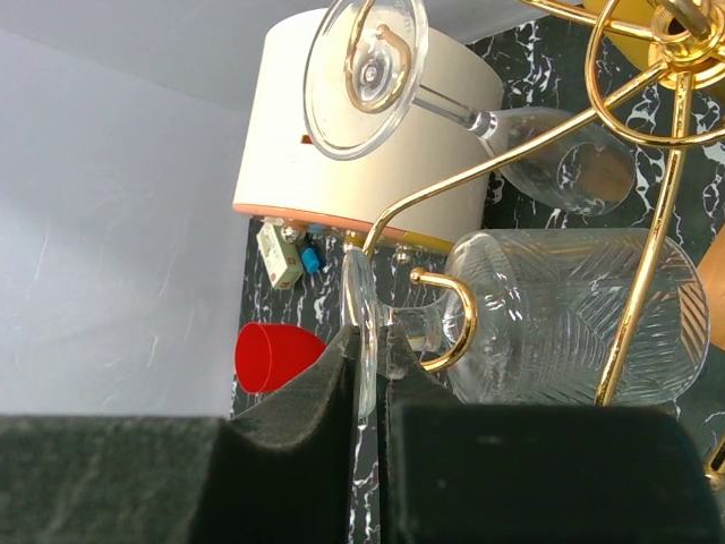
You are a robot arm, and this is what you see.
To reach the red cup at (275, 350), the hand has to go left.
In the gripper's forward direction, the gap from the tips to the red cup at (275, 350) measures 208 millimeters.
